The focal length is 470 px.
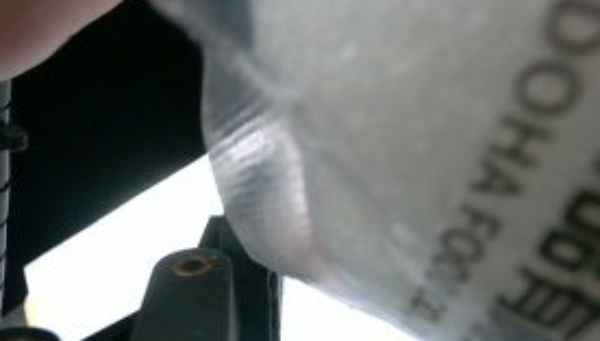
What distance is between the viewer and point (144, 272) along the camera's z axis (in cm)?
34.4

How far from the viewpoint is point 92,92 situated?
2.123 feet

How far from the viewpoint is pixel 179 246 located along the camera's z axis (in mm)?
354

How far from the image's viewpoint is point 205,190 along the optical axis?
394 millimetres

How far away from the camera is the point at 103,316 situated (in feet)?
1.07

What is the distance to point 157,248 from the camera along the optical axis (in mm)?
360

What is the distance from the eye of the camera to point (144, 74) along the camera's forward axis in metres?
0.65

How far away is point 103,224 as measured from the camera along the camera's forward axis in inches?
15.77
